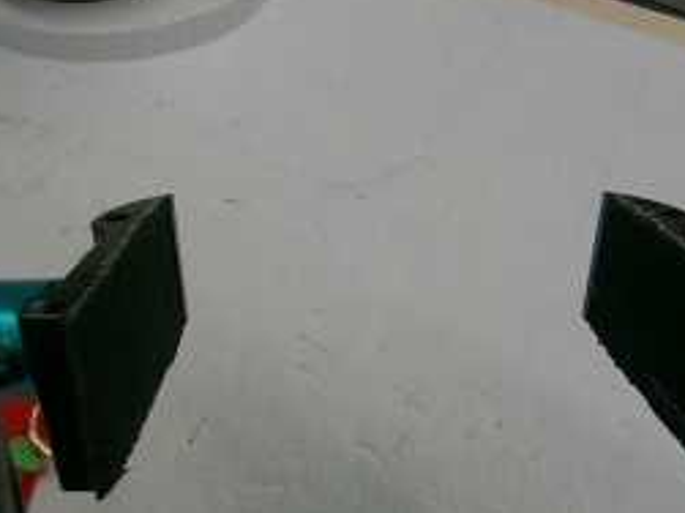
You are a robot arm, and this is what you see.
Input: Is the surface at x=579, y=369 farther from the camera than the surface at x=4, y=135?
Output: No
Input: Under 33 cm from the camera, the surface at x=601, y=369?
Output: Yes
Input: Depth comparison between the surface at x=345, y=195 and the surface at x=519, y=113: which is farther?
Output: The surface at x=519, y=113
Input: What's the 3D distance the surface at x=601, y=369 to the surface at x=4, y=135?
Output: 24.3 cm
Input: Could you estimate how far the surface at x=358, y=176 is from the camera?
Output: 23.4 cm
Input: Could you estimate how far the surface at x=58, y=135 is from the camera?
Output: 24.4 cm
